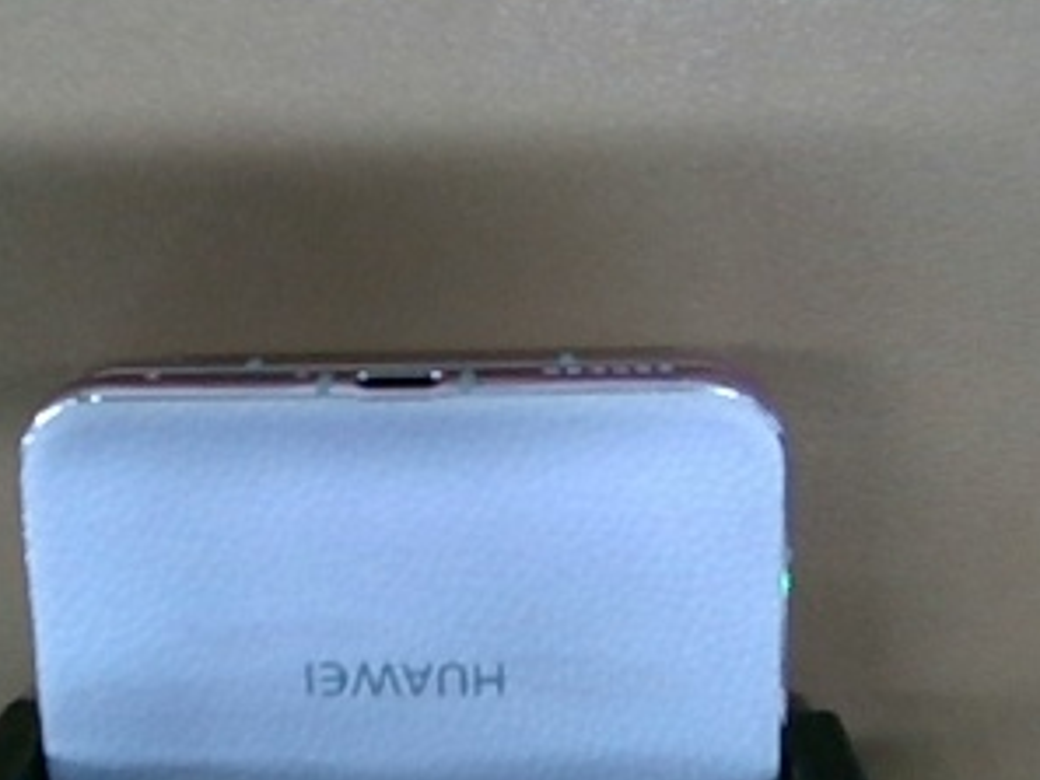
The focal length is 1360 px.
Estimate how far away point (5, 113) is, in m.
0.137
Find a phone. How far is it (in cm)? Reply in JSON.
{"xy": [414, 638], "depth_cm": 12.8}
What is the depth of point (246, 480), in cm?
12.6
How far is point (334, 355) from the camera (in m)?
0.141
